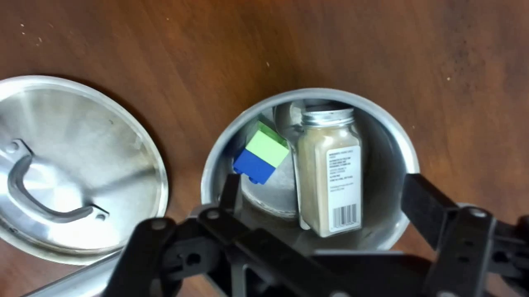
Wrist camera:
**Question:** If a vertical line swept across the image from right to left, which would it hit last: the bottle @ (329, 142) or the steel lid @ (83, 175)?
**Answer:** The steel lid

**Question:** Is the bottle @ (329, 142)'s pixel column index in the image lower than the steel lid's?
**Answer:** No

